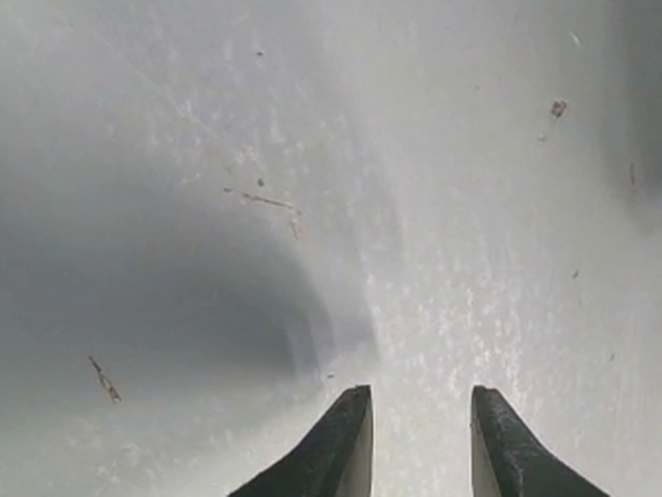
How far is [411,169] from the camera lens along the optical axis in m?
0.146

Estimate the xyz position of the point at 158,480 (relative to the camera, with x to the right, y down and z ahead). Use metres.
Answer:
(-0.031, 0.042, 0.142)

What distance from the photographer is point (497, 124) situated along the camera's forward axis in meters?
0.153

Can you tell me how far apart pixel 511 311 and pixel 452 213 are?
3.6cm

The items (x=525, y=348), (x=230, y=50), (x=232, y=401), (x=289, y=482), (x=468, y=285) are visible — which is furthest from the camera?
(x=525, y=348)

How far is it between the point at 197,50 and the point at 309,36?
19 millimetres

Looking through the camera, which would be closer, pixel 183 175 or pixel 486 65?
pixel 183 175

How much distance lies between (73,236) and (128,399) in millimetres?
31

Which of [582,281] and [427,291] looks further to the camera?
[582,281]

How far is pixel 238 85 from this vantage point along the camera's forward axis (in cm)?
12.1

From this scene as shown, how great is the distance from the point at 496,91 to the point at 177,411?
0.085m

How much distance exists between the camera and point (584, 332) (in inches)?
7.87

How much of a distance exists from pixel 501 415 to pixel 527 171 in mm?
63

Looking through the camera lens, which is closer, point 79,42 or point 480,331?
point 79,42

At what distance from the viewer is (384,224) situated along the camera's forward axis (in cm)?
14.7

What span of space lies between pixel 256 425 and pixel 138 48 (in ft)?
0.240

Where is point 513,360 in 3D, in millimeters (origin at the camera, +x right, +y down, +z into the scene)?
(46, 28, 187)

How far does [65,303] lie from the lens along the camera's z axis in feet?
0.392

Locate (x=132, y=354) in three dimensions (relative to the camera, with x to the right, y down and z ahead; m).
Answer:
(-0.032, 0.017, 0.129)

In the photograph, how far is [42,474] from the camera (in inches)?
5.04

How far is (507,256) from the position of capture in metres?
0.171

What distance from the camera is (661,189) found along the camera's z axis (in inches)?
7.63

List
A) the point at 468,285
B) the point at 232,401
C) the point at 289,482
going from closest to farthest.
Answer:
1. the point at 289,482
2. the point at 232,401
3. the point at 468,285
